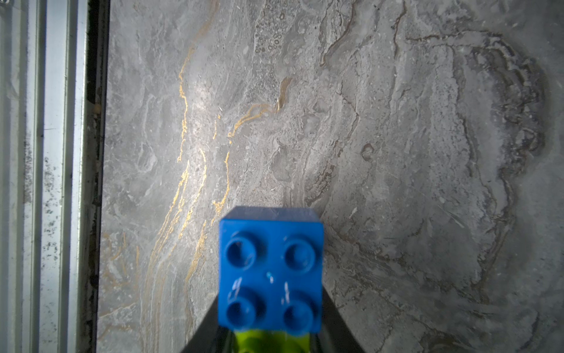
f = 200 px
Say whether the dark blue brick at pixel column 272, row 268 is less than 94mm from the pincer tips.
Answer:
Yes
